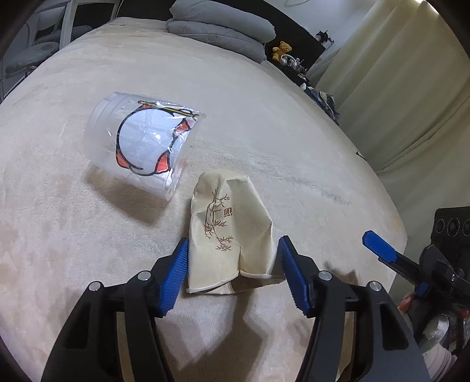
How wide should I open the fingers to get around the crushed beige paper cup near [231, 235]? Approx. 5.3 cm.
The teddy bear near [281, 49] or the cream bed cover near [264, 123], farther from camera? The teddy bear.
How far is it from the crushed beige paper cup near [231, 235] over to the cream bed cover near [264, 123]? Approx. 27.4 cm.
What distance separates the crushed beige paper cup near [231, 235] from the camera? Approx. 11.5 cm.
